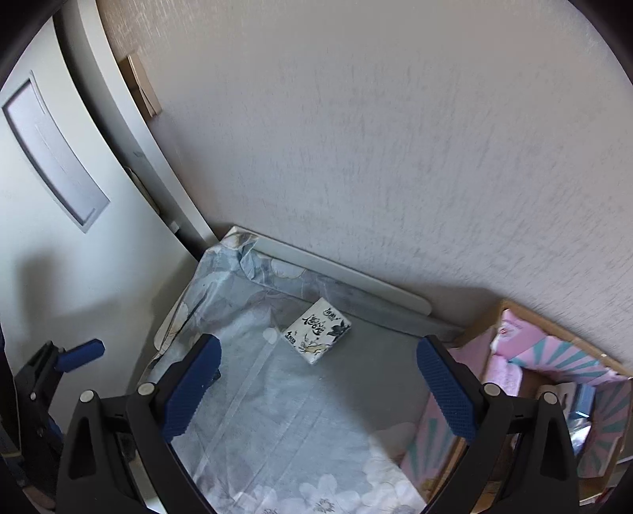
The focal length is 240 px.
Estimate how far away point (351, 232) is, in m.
0.22
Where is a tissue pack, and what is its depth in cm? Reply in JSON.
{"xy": [317, 330], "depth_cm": 25.6}
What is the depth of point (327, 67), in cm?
10.1
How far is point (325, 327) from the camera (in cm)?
25.6
